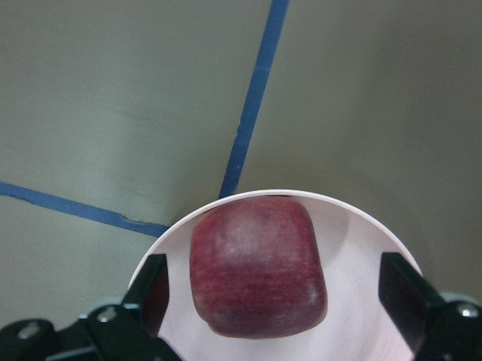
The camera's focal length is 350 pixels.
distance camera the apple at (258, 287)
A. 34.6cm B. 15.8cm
B
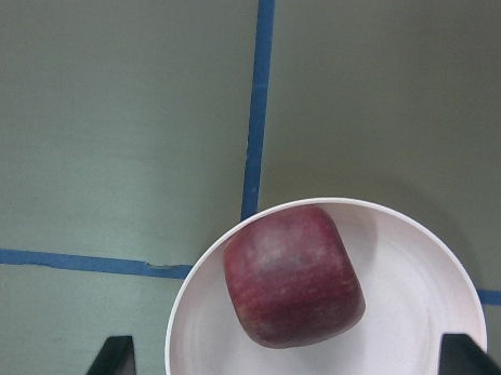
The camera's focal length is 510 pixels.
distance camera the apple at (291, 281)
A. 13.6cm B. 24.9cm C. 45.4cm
B
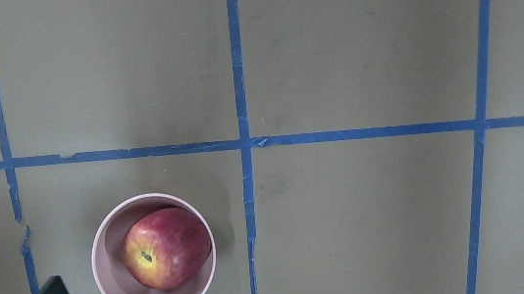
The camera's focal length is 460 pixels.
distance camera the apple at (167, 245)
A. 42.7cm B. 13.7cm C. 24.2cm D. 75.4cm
A
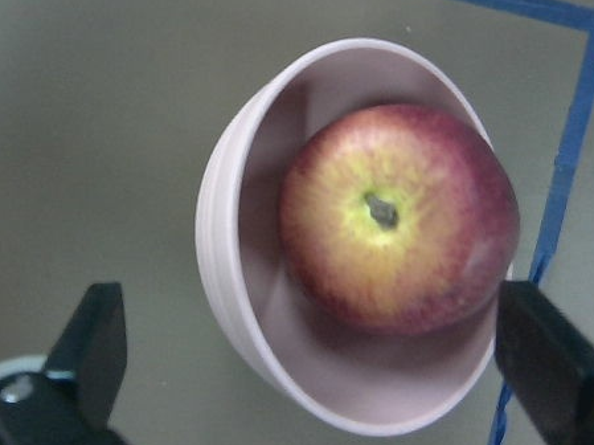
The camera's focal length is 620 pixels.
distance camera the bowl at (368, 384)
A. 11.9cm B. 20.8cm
B
